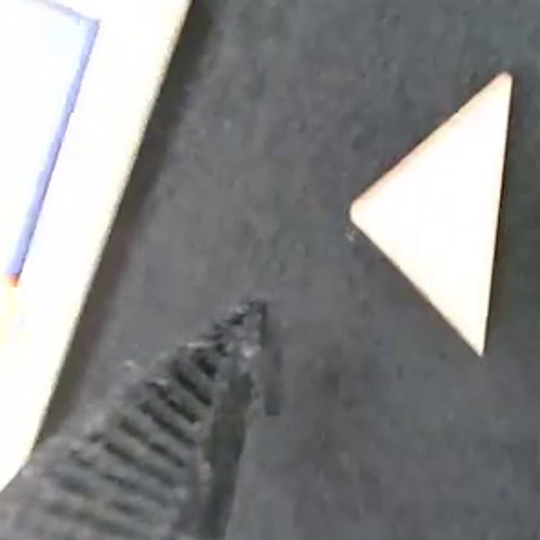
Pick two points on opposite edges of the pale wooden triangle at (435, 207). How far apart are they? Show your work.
Real size ≈ 2.5 cm
Edges: (358, 199), (497, 214)
Size in the image = √((497 − 358)² + (214 − 199)²) = 140 px
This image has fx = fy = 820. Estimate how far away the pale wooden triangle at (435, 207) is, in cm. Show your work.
Depth = focal length × real size / size in the image = 820 × 2.5 / 140 = 14.6 cm
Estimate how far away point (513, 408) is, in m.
0.163
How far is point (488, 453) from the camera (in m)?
0.167
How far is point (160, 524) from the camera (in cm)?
8.6
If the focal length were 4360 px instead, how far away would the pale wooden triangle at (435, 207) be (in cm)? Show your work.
Depth = focal length × real size / size in the image = 4360 × 2.5 / 140 = 77.9 cm
